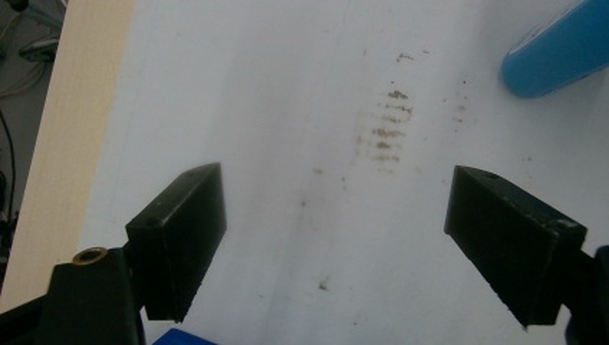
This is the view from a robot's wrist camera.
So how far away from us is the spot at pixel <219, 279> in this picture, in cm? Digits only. 28.8
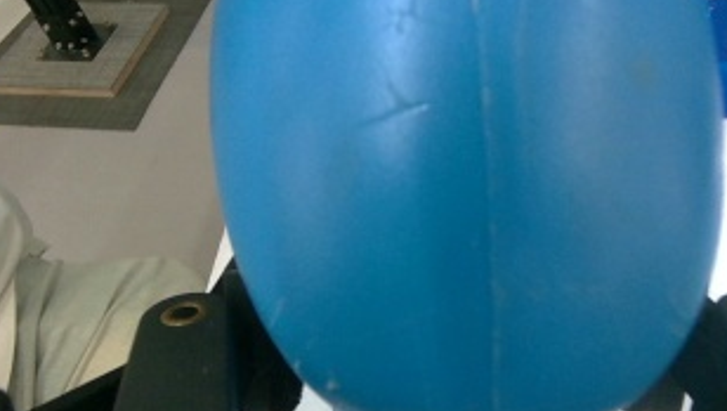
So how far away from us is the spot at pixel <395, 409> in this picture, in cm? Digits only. 6.2
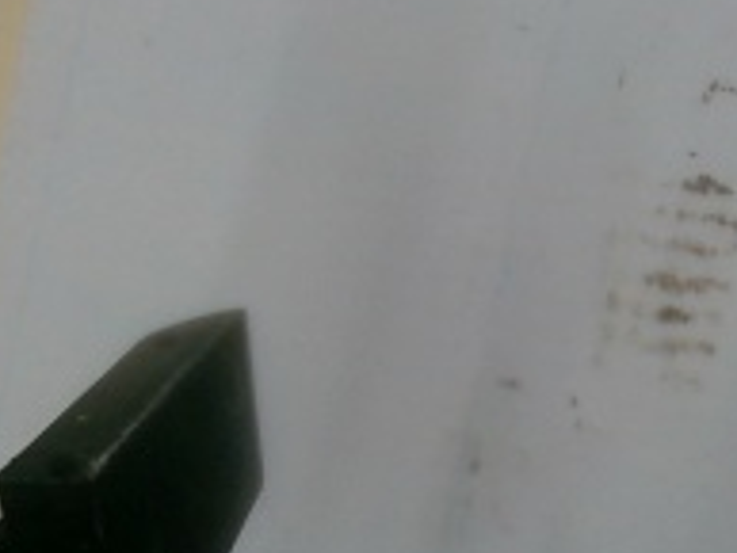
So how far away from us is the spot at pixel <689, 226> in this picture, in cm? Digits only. 27.2
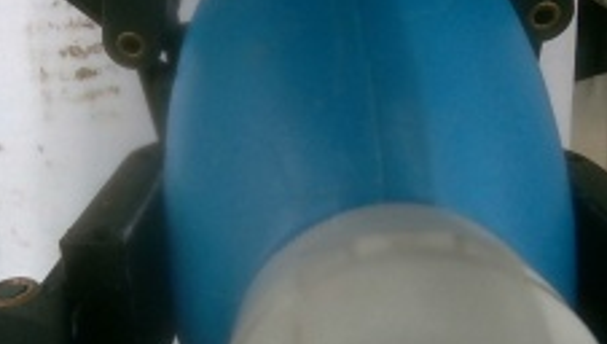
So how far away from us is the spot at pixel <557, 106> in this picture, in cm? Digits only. 29.2
